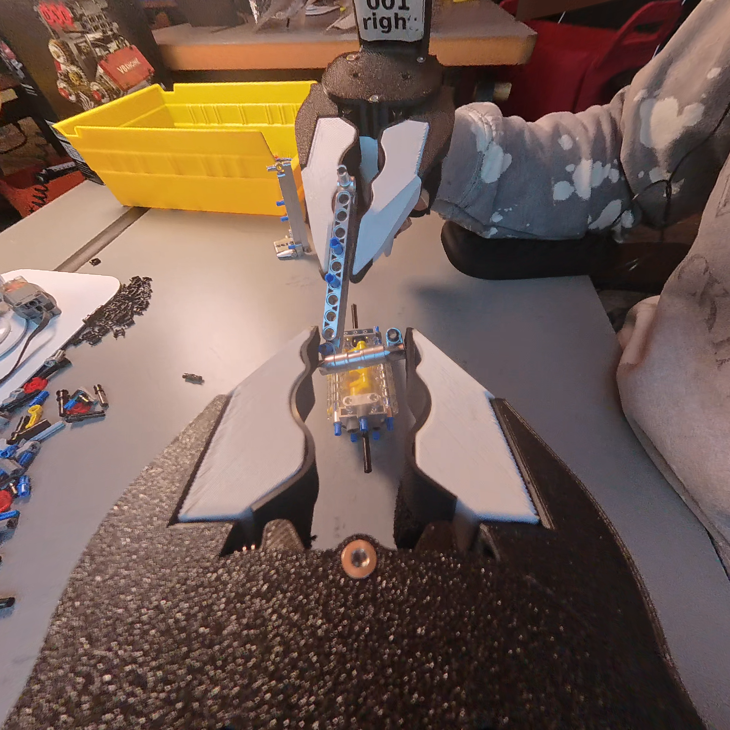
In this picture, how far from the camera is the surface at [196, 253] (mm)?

About 379 mm

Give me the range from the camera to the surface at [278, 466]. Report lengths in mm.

About 72 mm

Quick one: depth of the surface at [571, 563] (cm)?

About 5.5 cm

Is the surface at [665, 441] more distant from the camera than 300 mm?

No

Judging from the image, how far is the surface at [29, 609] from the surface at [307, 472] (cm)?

About 22.5 cm

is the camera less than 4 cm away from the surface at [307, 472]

No

